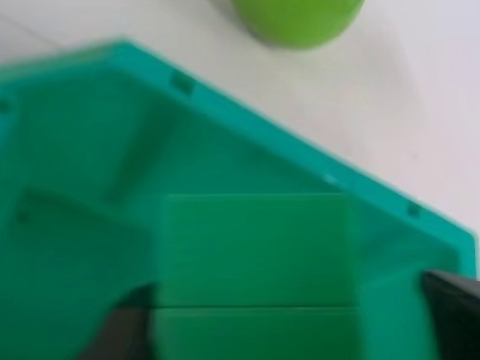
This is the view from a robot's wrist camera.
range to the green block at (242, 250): 3 in.
